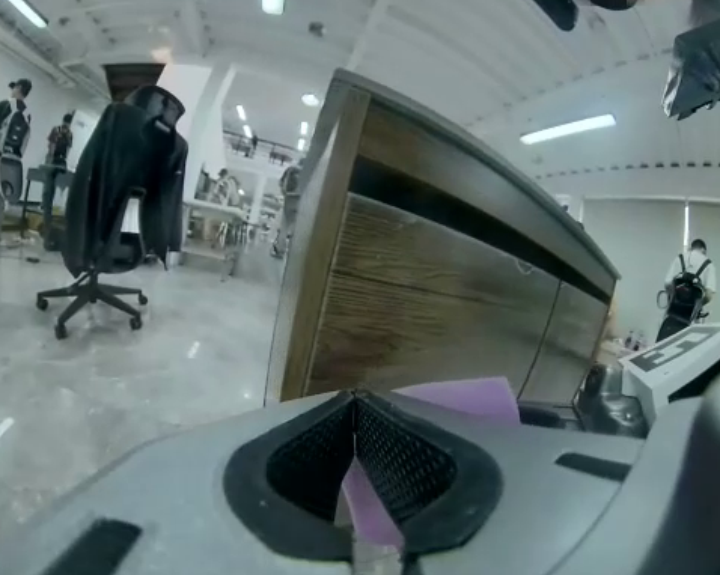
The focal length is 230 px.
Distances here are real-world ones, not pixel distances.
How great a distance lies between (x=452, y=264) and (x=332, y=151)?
144mm

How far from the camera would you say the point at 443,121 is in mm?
165

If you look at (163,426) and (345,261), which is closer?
(345,261)

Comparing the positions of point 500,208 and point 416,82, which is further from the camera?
point 416,82

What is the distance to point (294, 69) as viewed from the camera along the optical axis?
2059 mm

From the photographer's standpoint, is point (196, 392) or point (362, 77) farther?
point (196, 392)

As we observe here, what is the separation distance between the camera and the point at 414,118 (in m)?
0.160

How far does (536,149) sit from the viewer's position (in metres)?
2.623

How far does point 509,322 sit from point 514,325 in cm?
1.5

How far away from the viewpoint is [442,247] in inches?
7.80

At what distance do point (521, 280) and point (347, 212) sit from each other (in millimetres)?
237

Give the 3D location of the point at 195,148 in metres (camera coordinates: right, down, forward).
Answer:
(-1.827, -1.555, 1.937)

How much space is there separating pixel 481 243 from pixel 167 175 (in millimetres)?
1286

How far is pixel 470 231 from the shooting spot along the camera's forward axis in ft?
0.702

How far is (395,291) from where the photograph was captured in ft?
0.620

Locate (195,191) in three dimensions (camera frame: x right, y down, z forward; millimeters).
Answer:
(-1964, -1141, 2219)

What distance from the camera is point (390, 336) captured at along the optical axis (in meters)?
0.197

